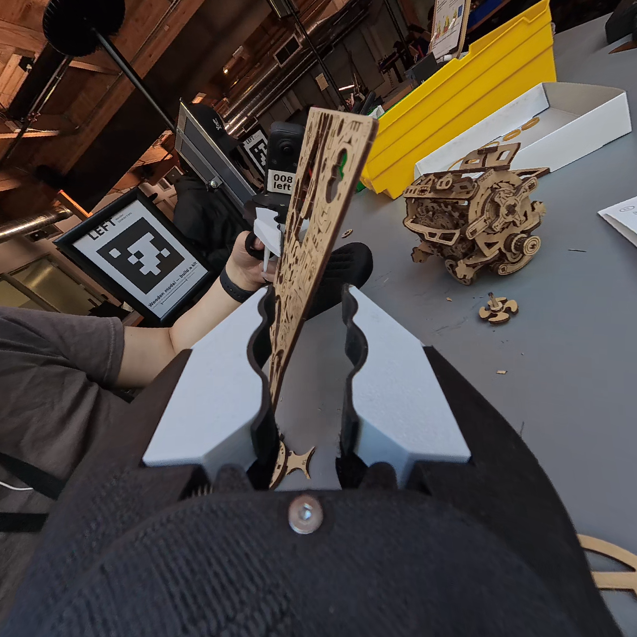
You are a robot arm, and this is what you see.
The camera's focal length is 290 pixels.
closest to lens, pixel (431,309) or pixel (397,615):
pixel (397,615)
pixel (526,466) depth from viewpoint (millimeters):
63
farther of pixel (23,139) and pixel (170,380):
pixel (23,139)
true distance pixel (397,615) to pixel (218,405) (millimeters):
53
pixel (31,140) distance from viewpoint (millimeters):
4260
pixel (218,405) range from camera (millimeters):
74
